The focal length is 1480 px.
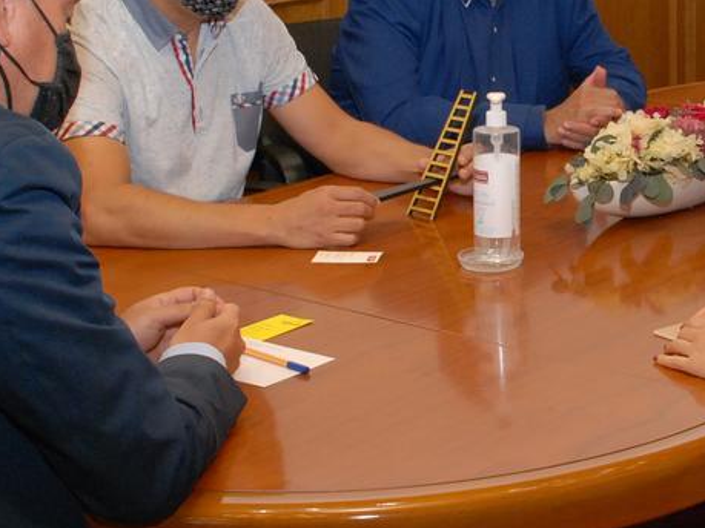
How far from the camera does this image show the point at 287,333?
1922 mm

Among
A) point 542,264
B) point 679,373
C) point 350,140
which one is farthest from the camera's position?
point 350,140

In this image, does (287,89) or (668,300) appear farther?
(287,89)

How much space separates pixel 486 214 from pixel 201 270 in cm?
43

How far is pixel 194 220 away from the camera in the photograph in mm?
2318

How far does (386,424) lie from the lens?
1621 millimetres

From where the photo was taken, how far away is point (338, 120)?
2.82 meters

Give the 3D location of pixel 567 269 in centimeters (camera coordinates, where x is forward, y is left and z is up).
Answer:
(212, -31, -1)

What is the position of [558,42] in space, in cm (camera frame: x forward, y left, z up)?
(346, -48, 52)

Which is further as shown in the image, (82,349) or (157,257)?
(157,257)

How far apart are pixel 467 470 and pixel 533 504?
81 mm

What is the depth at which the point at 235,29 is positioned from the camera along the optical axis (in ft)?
9.08

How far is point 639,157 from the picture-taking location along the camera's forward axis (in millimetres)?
2276

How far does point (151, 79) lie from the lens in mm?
2615

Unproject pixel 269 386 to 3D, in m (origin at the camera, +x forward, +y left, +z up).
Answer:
(1.75, 0.09, -0.14)

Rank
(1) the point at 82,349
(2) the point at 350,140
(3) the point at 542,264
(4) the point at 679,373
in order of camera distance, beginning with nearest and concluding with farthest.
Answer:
(1) the point at 82,349, (4) the point at 679,373, (3) the point at 542,264, (2) the point at 350,140

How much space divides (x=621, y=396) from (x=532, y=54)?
6.17 ft

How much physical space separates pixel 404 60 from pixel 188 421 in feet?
5.91

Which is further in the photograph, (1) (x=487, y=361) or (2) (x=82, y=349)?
(1) (x=487, y=361)

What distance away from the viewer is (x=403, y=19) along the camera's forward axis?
3.23 m

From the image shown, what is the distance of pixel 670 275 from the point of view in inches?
81.6

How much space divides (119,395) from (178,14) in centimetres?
134

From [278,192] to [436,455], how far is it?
1.18 meters
